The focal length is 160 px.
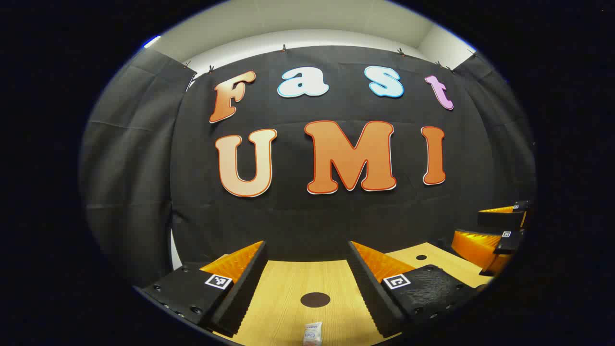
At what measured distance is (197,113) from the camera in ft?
2.156

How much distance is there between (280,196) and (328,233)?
0.957ft

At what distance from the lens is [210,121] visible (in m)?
0.674

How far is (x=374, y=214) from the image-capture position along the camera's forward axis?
64.3cm

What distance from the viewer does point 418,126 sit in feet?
1.931

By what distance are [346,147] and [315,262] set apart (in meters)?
0.656

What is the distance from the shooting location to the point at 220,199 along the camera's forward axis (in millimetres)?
672

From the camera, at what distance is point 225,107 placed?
2.213 feet

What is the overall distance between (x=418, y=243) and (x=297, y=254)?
2.225ft

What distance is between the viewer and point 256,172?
0.672m

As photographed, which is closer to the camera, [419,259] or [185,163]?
[419,259]

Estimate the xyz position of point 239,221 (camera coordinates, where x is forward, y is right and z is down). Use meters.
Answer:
(0.673, -0.338, 0.250)

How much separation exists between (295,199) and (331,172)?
0.208 metres

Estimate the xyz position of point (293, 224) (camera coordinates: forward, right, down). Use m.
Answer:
(0.664, -0.066, 0.243)

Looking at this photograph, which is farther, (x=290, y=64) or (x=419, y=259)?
(x=290, y=64)

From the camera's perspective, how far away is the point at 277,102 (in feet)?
2.171

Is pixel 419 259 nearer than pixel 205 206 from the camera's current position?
Yes
